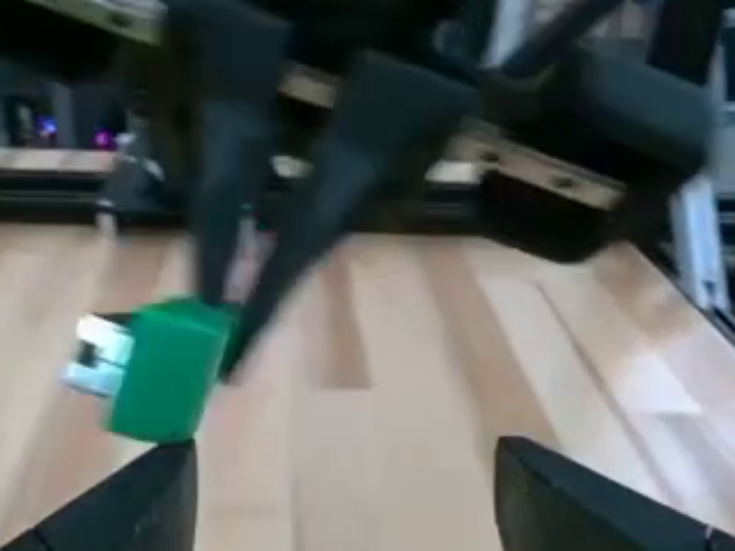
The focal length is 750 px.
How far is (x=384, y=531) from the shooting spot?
310 mm

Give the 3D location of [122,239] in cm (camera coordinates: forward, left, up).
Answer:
(54.9, 18.5, 2.7)

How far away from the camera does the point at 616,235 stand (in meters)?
0.210

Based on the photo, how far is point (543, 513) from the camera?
0.091 metres

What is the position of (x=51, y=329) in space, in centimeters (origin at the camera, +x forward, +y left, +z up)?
(42.6, 18.9, -3.2)

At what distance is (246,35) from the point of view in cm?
16.1

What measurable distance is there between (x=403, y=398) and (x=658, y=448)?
128mm

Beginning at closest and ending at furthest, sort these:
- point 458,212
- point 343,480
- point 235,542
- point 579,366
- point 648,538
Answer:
1. point 648,538
2. point 235,542
3. point 343,480
4. point 579,366
5. point 458,212

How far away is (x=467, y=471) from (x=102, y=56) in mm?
244

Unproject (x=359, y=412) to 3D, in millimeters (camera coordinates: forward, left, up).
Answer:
(385, 5, -71)

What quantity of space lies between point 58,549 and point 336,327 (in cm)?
39.5

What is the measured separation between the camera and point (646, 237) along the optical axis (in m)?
0.605

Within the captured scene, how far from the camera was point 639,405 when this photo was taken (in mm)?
415

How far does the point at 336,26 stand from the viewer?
0.178 meters

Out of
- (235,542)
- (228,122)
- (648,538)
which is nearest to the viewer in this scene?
(648,538)

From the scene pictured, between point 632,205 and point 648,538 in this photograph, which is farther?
point 632,205

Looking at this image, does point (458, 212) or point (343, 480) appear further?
point (458, 212)

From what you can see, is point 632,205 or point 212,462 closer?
point 632,205

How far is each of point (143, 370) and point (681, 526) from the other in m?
0.087

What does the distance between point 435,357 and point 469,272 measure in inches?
4.90

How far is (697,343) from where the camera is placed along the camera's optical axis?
482mm

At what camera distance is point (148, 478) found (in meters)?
0.084

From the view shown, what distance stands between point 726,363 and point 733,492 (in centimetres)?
12.3
